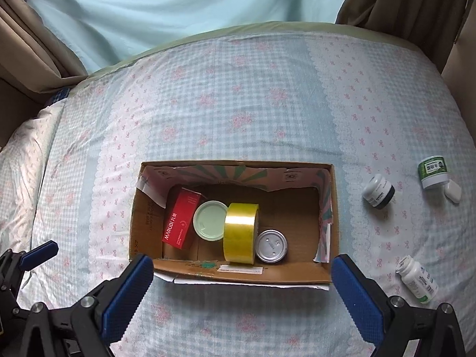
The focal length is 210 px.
Looking from the bottom of the picture upward, is the white bottle at (408,273) seen earlier than the pill bottle at (378,192)?
Options: no | yes
yes
In the horizontal range covered by the white bottle at (408,273) and the yellow tape roll, is the white bottle at (408,273) at the right or left end?
Options: right | left
right
If the robot pushed the yellow tape roll sideways toward the white bottle at (408,273), would it push to the left or right, as seen by the camera?
Options: left | right
right
With y growing downward, would a filter keeping objects whose y is greater than the y of the yellow tape roll keep the white bottle at (408,273)?
Options: yes | no
yes
